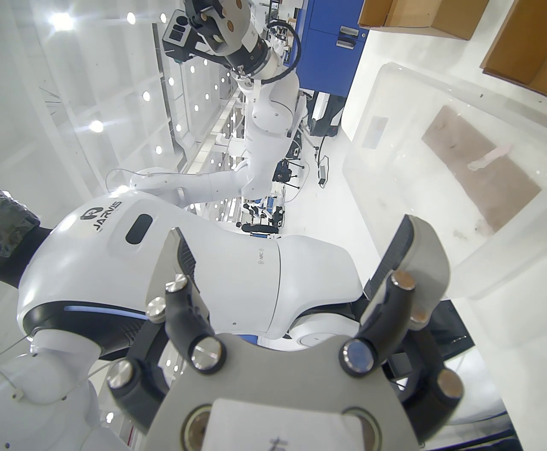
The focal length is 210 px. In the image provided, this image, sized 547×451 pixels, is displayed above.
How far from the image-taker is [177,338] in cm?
6.4

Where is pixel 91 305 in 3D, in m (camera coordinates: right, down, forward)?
(-0.265, 0.126, 0.263)

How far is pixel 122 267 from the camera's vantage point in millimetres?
295

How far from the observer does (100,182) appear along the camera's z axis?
328.3 centimetres

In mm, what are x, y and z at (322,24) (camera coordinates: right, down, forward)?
(230, -1058, 1085)

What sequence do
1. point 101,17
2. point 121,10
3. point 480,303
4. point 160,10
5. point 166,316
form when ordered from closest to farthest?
point 166,316
point 480,303
point 101,17
point 121,10
point 160,10

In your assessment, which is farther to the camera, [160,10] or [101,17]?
[160,10]

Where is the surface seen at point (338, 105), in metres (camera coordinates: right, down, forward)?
(0.613, -1.154, 2.127)

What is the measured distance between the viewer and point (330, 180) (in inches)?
93.27

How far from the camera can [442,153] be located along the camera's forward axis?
301mm

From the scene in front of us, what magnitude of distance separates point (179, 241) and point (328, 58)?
1.475 metres

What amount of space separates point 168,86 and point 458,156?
5725 mm

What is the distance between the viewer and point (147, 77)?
3874 mm

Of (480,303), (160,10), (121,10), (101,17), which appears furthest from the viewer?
(160,10)

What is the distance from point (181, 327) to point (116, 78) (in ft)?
15.738

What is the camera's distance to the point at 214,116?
5966 mm

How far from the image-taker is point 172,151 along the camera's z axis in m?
5.059

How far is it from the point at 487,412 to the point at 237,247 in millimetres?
437

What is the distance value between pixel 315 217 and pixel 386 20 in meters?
2.302

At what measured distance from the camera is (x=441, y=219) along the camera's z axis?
294 mm

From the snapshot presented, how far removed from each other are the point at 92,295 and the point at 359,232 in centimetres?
169.4

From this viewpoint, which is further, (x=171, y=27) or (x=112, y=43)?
(x=112, y=43)

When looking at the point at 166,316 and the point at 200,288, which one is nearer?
the point at 166,316
